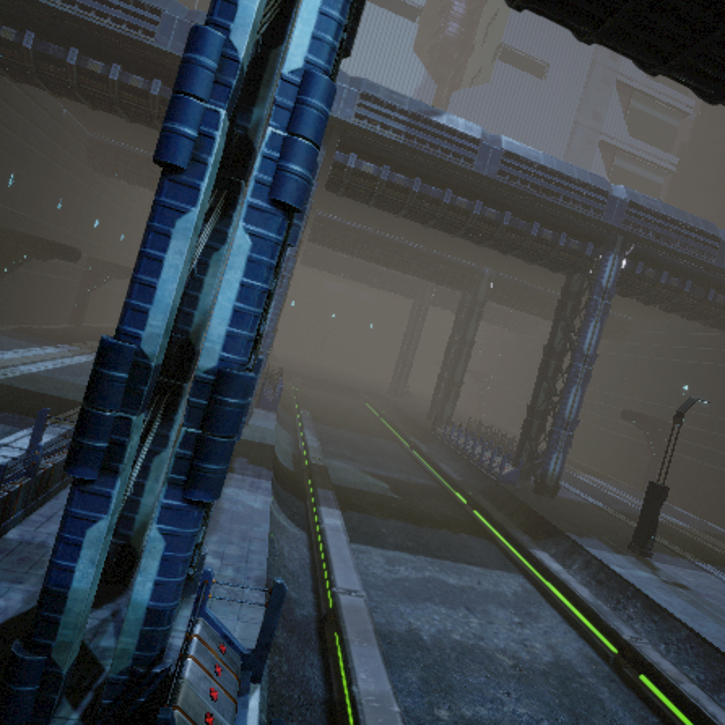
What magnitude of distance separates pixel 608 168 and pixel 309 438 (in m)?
42.8

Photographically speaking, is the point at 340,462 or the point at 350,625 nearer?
the point at 350,625

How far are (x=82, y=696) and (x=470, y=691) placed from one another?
6.39 metres

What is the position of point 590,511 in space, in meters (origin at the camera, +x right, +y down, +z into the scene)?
(10.07, 6.52, 22.12)

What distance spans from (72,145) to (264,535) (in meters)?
29.1

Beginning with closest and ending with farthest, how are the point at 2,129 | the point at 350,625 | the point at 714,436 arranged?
the point at 350,625 < the point at 2,129 < the point at 714,436

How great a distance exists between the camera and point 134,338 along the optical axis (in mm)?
5045

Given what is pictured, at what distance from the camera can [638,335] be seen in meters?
37.8

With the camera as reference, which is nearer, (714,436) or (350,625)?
(350,625)

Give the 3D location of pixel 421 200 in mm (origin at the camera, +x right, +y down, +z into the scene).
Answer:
(2490, -6607, 20977)

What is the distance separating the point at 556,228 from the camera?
21.5 m

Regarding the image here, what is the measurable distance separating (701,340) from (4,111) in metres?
39.2

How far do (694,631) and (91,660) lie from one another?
40.7 feet

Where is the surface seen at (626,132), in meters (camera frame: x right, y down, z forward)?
(25.74, -22.35, 48.10)

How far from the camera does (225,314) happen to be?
202 inches

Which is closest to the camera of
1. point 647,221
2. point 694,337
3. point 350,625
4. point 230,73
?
point 230,73

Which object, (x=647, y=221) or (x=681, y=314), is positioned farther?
(x=681, y=314)

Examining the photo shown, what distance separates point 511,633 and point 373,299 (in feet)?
230

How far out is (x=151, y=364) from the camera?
16.6 feet

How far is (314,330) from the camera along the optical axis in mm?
78905

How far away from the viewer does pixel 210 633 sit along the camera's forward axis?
6178 mm

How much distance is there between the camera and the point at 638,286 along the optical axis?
74.6ft

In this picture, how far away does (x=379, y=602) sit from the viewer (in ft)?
38.1
